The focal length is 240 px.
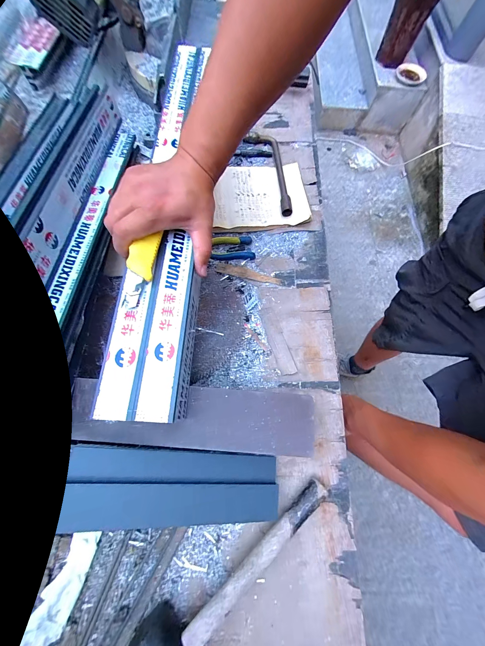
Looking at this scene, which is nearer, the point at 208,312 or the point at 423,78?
the point at 208,312

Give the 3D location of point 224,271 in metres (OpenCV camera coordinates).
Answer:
(-0.037, -0.106, 0.505)

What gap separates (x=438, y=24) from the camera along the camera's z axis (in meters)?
1.349

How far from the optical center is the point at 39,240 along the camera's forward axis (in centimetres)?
33.0

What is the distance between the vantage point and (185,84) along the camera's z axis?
0.450 m

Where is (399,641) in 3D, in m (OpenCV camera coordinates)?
(0.541, 1.099, 0.838)

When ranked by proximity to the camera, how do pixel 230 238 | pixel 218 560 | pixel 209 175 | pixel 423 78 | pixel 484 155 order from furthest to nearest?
pixel 423 78 > pixel 484 155 > pixel 230 238 > pixel 218 560 > pixel 209 175

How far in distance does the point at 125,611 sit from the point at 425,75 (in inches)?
104.00

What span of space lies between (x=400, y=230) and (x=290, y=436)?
158.6 centimetres

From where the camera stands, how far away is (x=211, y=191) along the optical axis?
322mm

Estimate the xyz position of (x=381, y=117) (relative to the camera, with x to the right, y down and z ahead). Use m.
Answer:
(0.933, -1.385, 1.632)

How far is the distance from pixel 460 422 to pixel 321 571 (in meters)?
0.332

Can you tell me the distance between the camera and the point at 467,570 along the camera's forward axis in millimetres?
908

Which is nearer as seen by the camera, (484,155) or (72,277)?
(72,277)

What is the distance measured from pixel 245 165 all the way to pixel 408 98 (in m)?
1.817

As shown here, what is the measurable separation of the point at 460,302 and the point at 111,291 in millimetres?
670

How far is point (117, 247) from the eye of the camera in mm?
305

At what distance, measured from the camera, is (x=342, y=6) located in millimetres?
234

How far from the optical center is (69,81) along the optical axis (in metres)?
0.668

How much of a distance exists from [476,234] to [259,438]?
1.725ft

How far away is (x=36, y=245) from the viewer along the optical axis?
1.060ft

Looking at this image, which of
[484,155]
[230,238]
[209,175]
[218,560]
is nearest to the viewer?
[209,175]

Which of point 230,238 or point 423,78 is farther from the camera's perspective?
point 423,78
